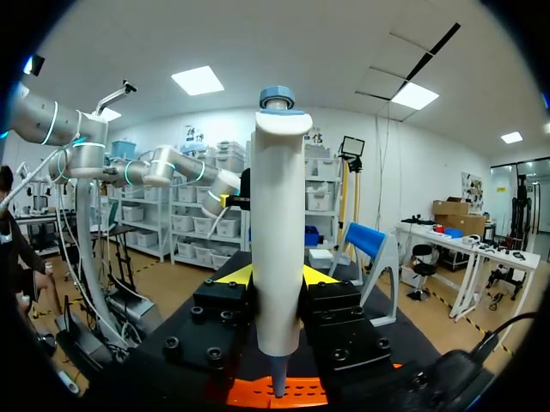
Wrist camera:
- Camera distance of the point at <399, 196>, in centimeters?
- 260.7 cm
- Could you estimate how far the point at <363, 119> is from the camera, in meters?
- 2.638 m
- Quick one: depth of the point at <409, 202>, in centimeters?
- 259.4 cm
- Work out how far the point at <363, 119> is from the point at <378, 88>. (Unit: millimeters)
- 804 mm
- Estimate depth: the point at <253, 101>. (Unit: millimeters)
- 2626 mm
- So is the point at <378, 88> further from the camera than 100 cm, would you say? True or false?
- true
